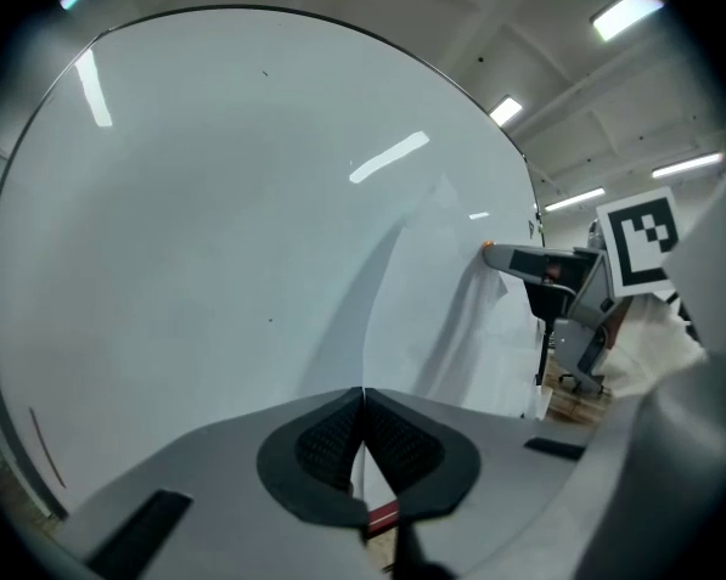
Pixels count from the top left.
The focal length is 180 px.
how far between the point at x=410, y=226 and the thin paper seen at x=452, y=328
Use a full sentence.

From the point at x=410, y=226 to the thin paper seen at x=452, y=328 it is 0.122 m.

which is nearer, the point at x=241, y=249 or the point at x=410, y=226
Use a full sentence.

Of the point at x=241, y=249 and the point at x=410, y=226, the lower depth value goes to the point at x=241, y=249.

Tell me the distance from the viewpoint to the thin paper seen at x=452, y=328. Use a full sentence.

From the lens, the thin paper seen at x=452, y=328 is about 0.194 m away.

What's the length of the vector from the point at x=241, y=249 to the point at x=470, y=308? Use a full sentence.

Taking depth into account, the point at x=241, y=249 and the point at x=470, y=308 are 0.255 m apart.

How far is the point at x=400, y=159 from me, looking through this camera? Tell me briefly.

The point at x=400, y=159 sits 0.182 m from the camera.

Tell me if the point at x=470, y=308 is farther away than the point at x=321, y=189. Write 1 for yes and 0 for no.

1

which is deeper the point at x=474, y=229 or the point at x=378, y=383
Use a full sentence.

Of the point at x=474, y=229 and the point at x=378, y=383, the more distant from the viewpoint is the point at x=474, y=229.

